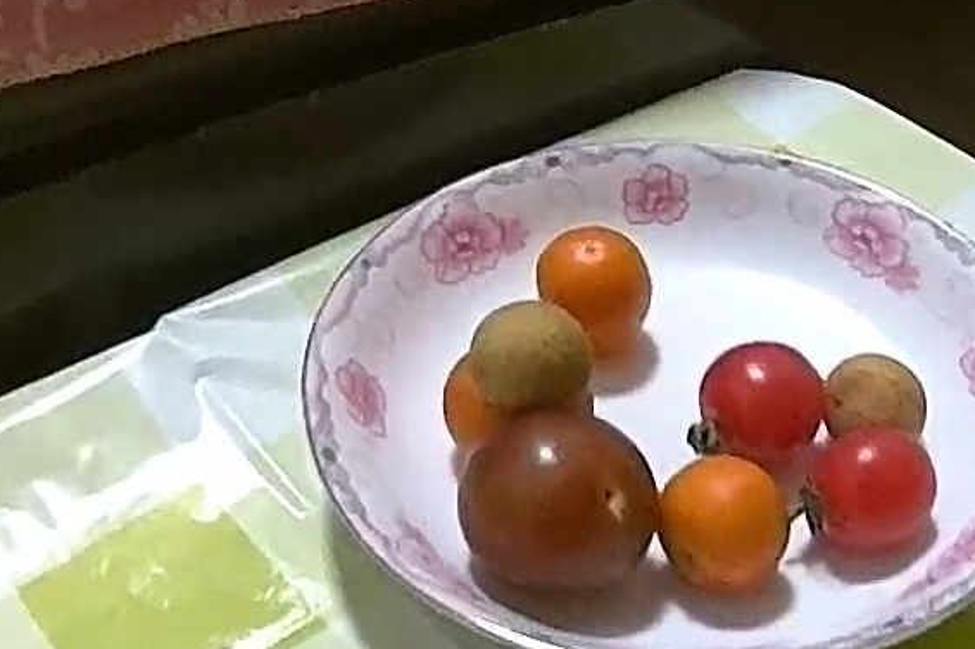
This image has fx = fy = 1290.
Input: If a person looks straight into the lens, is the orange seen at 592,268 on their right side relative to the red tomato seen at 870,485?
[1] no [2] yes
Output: [2] yes
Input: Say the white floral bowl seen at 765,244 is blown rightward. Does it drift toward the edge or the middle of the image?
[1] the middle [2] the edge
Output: [2] the edge
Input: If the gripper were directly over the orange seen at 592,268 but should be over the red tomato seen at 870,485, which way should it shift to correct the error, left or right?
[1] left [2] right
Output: [2] right
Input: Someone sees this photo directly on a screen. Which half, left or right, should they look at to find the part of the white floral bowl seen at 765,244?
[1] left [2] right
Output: [2] right
